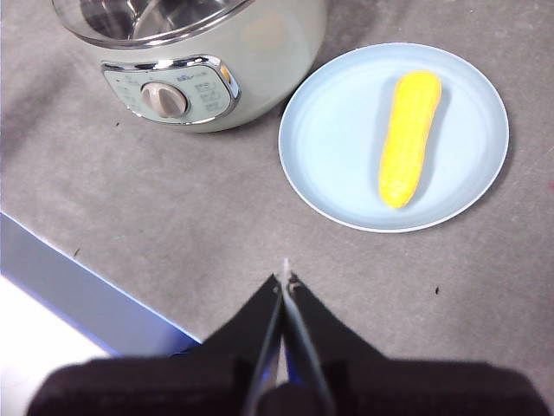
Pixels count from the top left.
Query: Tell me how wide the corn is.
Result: 3.4 cm
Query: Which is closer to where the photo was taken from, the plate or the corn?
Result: the corn
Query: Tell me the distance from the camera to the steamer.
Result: 31.8 cm
